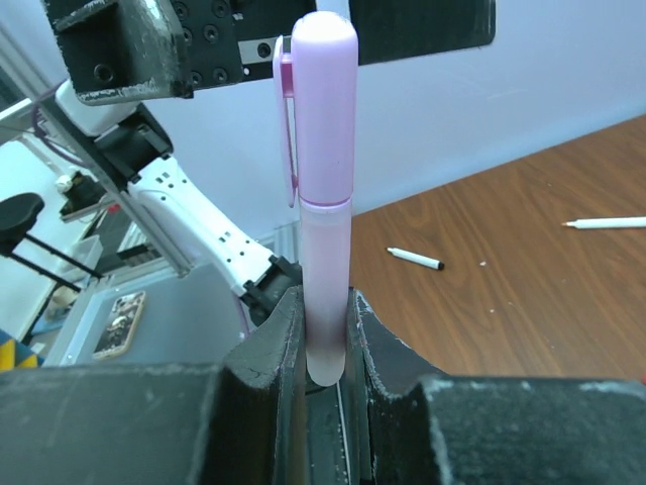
Input: How much distance separates the camera from the spot at <411, 121>?
Output: ~28.0 inches
Input: How far off is the spot at <564, 288> from whoever took this picture?
Output: ~20.5 inches
Input: i need the depth for the spot at <578, 25>
Output: ~25.0 inches
Input: Looking at this photo, what's the depth of the spot at <158, 264>?
Output: ~35.3 inches
Input: Judging by depth only, is the spot at <47, 200> nearer to the viewer than the spot at <464, 183>? (yes/no)
Output: no
Input: How far away from the viewer does the spot at <529, 160> sit?
Output: ~28.7 inches
